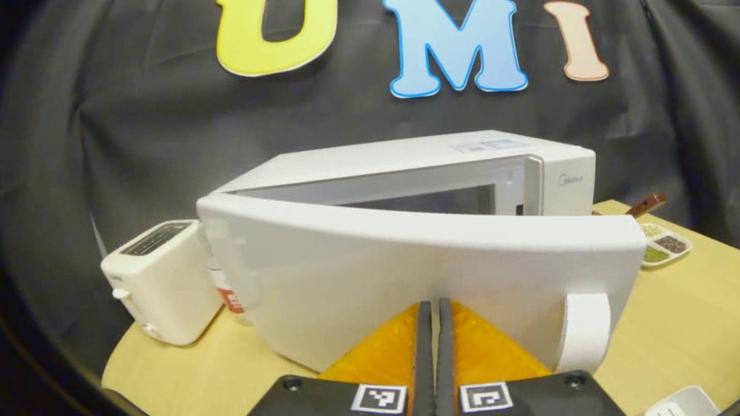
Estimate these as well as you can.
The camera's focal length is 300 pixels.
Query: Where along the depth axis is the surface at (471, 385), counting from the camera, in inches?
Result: Looks like 3.1 in.
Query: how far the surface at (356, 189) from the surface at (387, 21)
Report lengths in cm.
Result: 56.2 cm or so.
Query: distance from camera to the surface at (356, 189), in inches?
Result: About 11.1 in from the camera.
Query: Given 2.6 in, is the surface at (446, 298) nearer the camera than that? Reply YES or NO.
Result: NO.
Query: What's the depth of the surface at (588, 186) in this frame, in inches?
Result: Maybe 11.0 in.
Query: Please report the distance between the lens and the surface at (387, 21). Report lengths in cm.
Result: Estimated at 57.4 cm.
